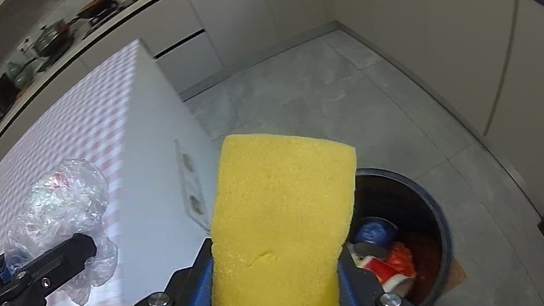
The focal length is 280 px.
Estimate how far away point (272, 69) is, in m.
1.803
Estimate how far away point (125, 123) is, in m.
0.336
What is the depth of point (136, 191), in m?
0.295
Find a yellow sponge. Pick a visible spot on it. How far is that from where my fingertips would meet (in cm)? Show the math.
Where the fingertips would meet: pixel (274, 251), depth ≈ 12.9 cm
Yellow sponge: pixel (280, 247), depth ≈ 10.4 cm
Forward = object depth − fingertip depth = 10.4 − 12.9 = -2.5 cm
Right of the fingertips ≈ 0.2 cm
Down from the fingertips ≈ -0.9 cm
Straight-line distance = √(forward² + right² + down²) = √((-2.5)² + 0.2² + (-0.9)²) = 2.7 cm
